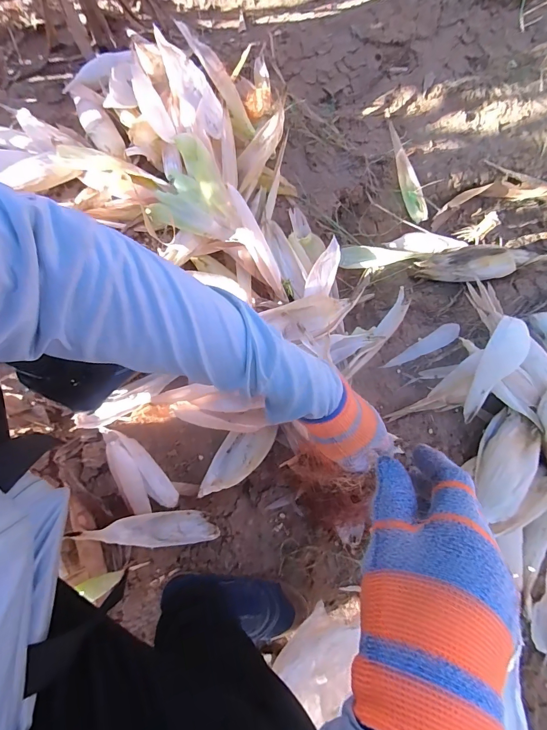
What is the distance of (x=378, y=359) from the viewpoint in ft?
2.316

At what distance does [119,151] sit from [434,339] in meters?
0.737

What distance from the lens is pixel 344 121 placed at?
2.709 feet

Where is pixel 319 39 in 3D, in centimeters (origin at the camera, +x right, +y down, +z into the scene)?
(11.4, -80.0, 87.7)

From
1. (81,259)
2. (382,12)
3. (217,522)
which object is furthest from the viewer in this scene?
(382,12)

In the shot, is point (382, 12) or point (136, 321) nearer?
point (136, 321)

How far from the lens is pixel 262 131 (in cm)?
68.3

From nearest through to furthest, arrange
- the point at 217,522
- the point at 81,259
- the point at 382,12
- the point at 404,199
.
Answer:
the point at 81,259
the point at 217,522
the point at 404,199
the point at 382,12

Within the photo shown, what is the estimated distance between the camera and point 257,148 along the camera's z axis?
69.7 cm

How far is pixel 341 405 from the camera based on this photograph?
0.297m

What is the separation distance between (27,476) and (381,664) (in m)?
0.327

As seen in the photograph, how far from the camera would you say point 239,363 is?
26.8cm

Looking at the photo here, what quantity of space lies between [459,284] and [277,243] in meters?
0.406

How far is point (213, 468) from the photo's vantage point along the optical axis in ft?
2.114

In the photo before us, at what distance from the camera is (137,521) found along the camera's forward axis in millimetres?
604

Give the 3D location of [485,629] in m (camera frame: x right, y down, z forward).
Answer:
(0.095, 0.118, 0.160)

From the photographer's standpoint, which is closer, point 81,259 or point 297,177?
point 81,259

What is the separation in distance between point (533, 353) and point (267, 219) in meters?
0.554

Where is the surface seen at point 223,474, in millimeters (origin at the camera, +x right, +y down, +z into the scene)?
(-89, 195, 639)

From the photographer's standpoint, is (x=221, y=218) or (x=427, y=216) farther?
(x=427, y=216)

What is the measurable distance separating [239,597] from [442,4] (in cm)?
138.4

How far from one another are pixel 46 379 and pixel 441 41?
3.835ft

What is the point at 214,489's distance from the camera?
0.621m
